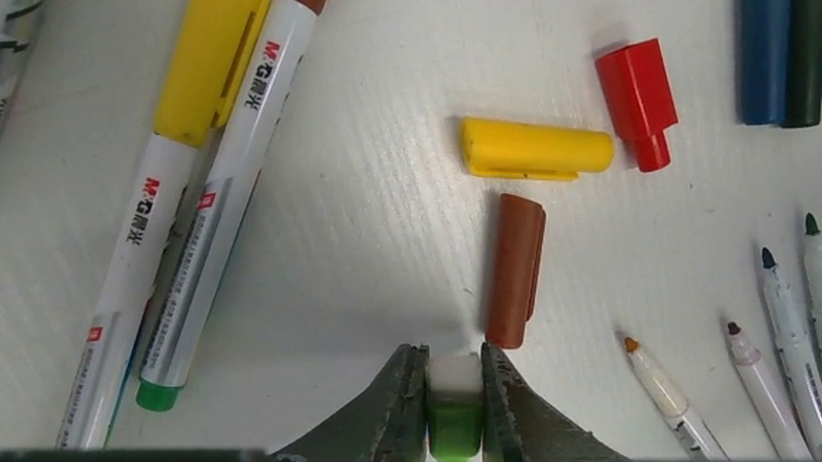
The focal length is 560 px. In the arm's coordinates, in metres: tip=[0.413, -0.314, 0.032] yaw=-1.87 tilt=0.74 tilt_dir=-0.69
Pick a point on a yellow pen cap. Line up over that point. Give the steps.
Yellow pen cap: pixel (229, 2)
Spot straight below the gripper: (445, 345)
Gap right in the image: about -0.050 m
Gap up in the image: about 0.083 m
Image right, in the arm's axes = (cos(yaw), sin(yaw)) = (cos(-1.87), sin(-1.87)) = (-0.295, -0.956)
Image up, in the arm's axes = (-sin(yaw), cos(yaw)) = (0.956, -0.295)
Move = gap right * image right + gap up * image up = -0.050 * (-0.295, -0.956) + 0.083 * (0.956, -0.295) = (0.094, 0.023) m
Target = tip + move = (0.413, -0.314) + (0.094, 0.023) = (0.507, -0.291) m
Length of the move = sqrt(0.094^2 + 0.023^2) = 0.097 m
Lined up before the move (within 0.02 m)? 0.097 >= 0.02, so no
